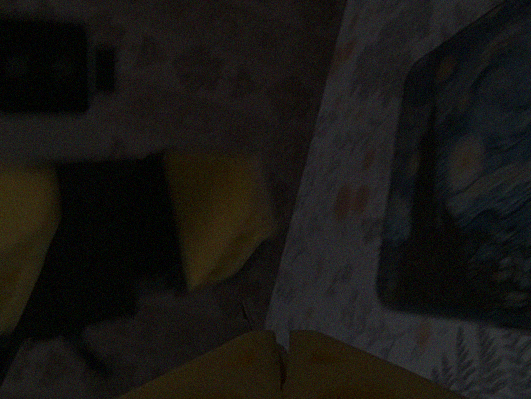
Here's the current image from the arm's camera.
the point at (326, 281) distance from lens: 498 millimetres
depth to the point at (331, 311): 472 millimetres
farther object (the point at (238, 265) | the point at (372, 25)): The point at (372, 25)
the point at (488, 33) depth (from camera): 210 millimetres
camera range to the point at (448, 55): 237 millimetres
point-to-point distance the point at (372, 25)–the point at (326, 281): 274 millimetres
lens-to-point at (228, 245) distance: 185 millimetres
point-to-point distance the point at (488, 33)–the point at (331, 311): 313 millimetres
